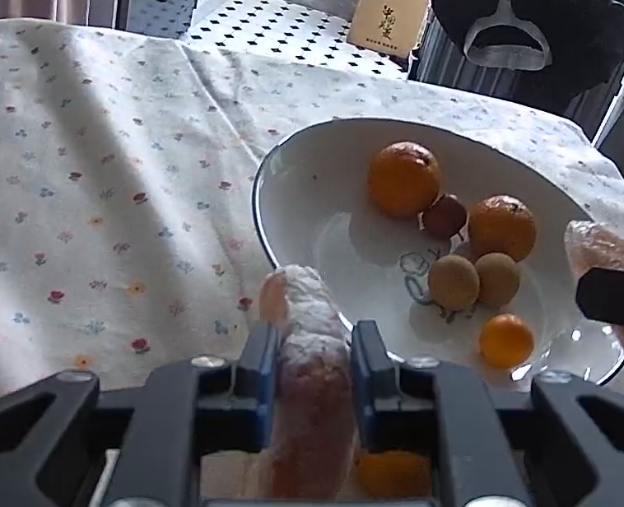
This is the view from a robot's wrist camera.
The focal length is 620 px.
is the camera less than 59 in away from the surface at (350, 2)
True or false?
false
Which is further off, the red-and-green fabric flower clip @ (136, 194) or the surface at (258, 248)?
red-and-green fabric flower clip not visible
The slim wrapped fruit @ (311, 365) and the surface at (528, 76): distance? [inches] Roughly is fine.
47
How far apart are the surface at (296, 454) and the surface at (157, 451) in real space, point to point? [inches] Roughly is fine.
2
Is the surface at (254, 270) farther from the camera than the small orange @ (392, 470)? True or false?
true
